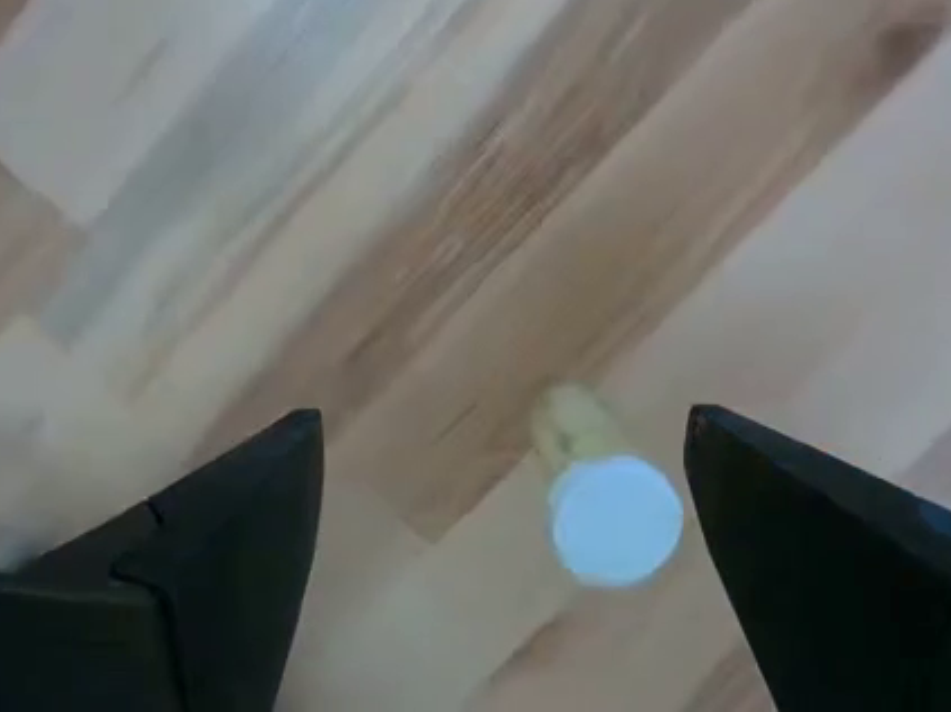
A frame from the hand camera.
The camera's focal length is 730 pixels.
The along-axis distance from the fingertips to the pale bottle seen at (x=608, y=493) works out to 3cm.
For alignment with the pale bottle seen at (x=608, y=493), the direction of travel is right.
